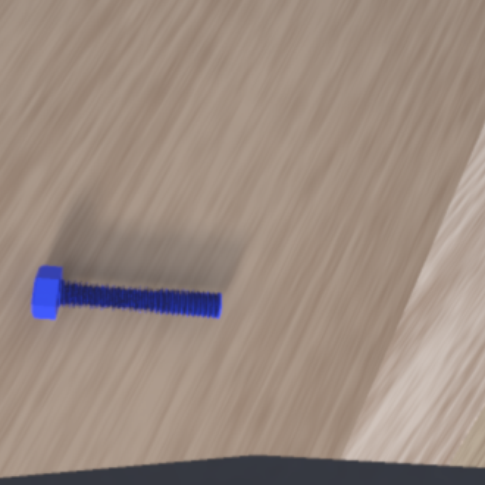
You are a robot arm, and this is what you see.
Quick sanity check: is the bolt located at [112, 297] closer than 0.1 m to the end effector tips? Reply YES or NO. NO
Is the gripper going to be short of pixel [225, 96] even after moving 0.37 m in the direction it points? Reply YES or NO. NO
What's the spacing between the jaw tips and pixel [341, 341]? 0.214 m
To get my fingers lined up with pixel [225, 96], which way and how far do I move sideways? Left: 0.014 m
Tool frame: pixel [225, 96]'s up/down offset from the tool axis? Up: 0.004 m
